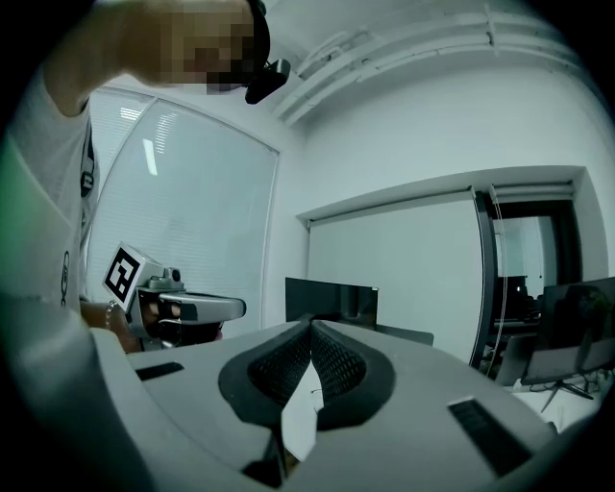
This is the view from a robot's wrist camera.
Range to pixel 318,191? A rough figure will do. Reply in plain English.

Its depth is about 125 cm.

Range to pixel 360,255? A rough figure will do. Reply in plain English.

Its depth is about 105 cm.

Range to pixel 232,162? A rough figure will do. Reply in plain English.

Its depth is about 101 cm.

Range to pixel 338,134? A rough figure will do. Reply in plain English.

Its depth is about 120 cm.

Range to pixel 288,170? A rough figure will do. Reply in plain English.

Its depth is about 139 cm.

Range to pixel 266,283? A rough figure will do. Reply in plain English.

Its depth is about 117 cm.

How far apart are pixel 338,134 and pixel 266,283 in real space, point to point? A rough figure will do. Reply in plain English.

roughly 155 cm

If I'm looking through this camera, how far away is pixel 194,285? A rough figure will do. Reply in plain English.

Around 81 cm.

